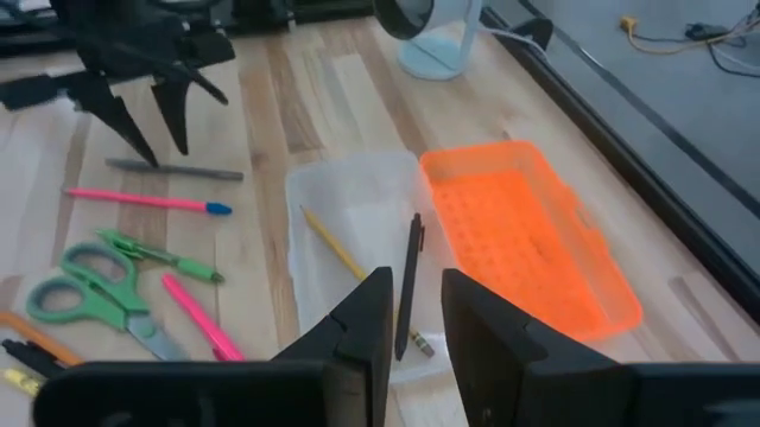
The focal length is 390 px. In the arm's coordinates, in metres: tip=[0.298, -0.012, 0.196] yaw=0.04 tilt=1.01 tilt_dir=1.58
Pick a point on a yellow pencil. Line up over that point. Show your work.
Yellow pencil: at (339, 249)
Going straight down, the gripper lands at: (380, 420)
Error right in the image ≈ -0.038 m
Error up in the image ≈ 0.141 m
Image right, in the arm's axes = (cos(yaw), sin(yaw)) = (cos(0.04), sin(0.04)) = (0.999, 0.040)
Image up, in the arm's axes = (-sin(yaw), cos(yaw)) = (-0.040, 0.999)
Move = error right × image right + error up × image up = -0.038 × (0.999, 0.040) + 0.141 × (-0.040, 0.999) = (-0.044, 0.139) m
Goal = tip + move = (0.298, -0.012) + (-0.044, 0.139) = (0.254, 0.127) m
Length of the move = √((-0.044)² + 0.139²) = 0.146 m
Lined up before the move (within 0.02 m)? 0.146 ≥ 0.02, so no
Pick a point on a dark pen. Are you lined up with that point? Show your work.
Dark pen: at (410, 284)
Going straight down, the gripper lands at: (380, 420)
Error right in the image ≈ 0.024 m
Error up in the image ≈ 0.103 m
Image right, in the arm's axes = (cos(yaw), sin(yaw)) = (cos(0.04), sin(0.04)) = (0.999, 0.040)
Image up, in the arm's axes = (-sin(yaw), cos(yaw)) = (-0.040, 0.999)
Move = error right × image right + error up × image up = 0.024 × (0.999, 0.040) + 0.103 × (-0.040, 0.999) = (0.020, 0.104) m
Goal = tip + move = (0.298, -0.012) + (0.020, 0.104) = (0.318, 0.092) m
Length of the move = √(0.020² + 0.104²) = 0.106 m
Lined up (within 0.02 m)? 0.106 ≥ 0.02, so no
